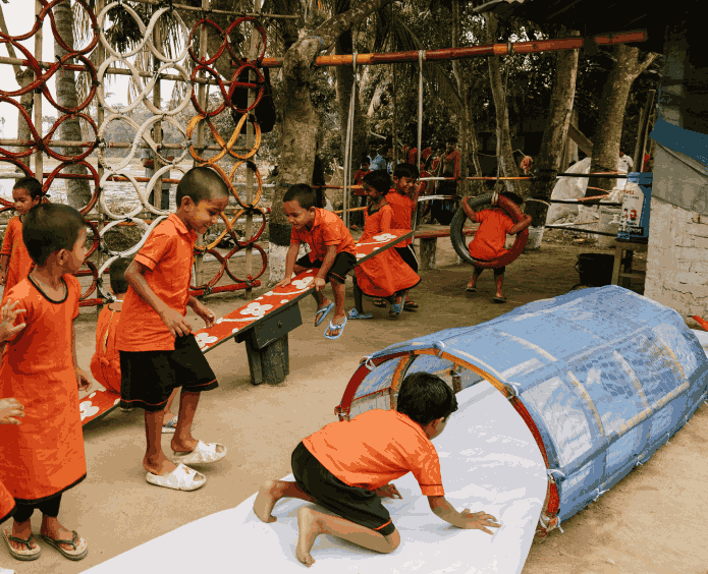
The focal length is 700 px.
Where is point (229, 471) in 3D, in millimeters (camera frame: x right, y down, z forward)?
(-665, 974, 3758)

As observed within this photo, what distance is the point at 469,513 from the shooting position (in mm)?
3059

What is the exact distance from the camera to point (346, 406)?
3808 mm

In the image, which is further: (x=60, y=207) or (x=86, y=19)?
(x=86, y=19)

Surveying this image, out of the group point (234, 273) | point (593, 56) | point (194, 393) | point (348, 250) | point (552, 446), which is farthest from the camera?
point (593, 56)

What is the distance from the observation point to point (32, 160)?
19.1 ft

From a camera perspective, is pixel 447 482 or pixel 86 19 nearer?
pixel 447 482

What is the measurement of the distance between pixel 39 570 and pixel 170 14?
5.56 meters

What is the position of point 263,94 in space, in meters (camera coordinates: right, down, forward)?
(-0.99, -2.09, 7.38)

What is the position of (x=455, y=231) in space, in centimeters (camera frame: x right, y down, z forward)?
(130, -73, 909)

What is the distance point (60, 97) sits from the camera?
8.36 m

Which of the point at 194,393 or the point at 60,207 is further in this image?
the point at 194,393

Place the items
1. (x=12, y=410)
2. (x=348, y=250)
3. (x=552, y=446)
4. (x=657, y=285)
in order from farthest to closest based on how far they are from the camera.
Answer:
(x=657, y=285)
(x=348, y=250)
(x=552, y=446)
(x=12, y=410)

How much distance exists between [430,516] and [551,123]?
419 inches

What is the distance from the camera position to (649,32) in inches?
290

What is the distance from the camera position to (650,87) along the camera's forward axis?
57.1ft

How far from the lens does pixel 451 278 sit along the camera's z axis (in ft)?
31.7

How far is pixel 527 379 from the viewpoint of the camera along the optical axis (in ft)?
10.5

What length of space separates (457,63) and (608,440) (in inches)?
505

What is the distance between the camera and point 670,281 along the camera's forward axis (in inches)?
278

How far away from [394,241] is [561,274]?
15.0ft

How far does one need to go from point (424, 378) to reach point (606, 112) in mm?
11245

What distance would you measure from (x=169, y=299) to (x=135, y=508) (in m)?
0.99
